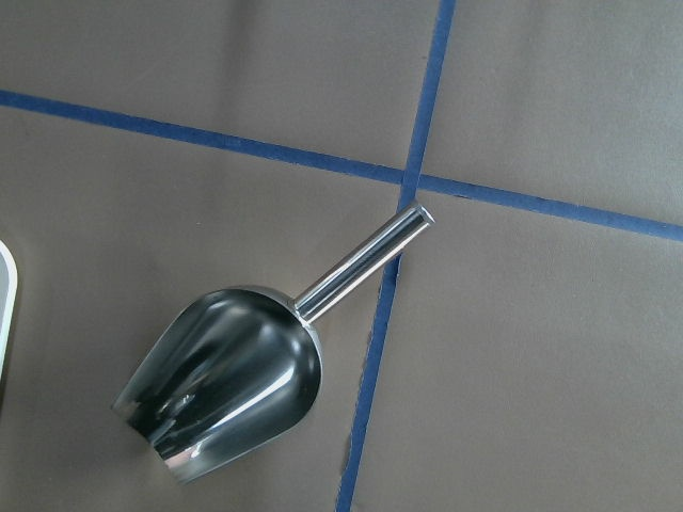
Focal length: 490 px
Prompt: The spot at (498, 491) vs the spot at (404, 220): how much deeper into the scene is the first in cm?
Response: Approx. 6.6cm

Prompt: So how far away from us is the spot at (381, 64) in this picture in cm?
Response: Approx. 32.7cm

Prompt: camera to the spot at (617, 418) distance pls
(in cm)
Response: Approx. 34.0cm

Prompt: Distance of the spot at (541, 432) from the lens in cm?
Response: Approx. 33.9cm

